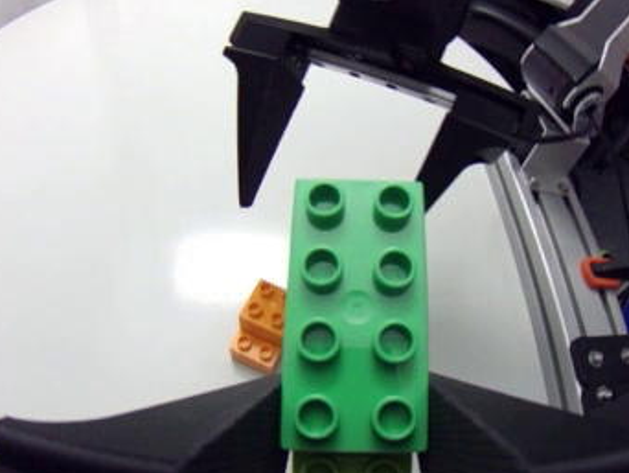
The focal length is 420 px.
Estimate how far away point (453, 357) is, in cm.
30.6
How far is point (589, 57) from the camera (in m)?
0.281
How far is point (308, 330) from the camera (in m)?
0.091
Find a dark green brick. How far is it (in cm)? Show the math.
Location: (359, 310)
Opposite edges: (287, 325), (427, 325)
Size in pixels = 427 - 287 = 140 px
Real size ≈ 3.2 cm
Distance from the camera = focal length × real size / size in pixels = 420 × 3.2 / 140 = 9.6 cm
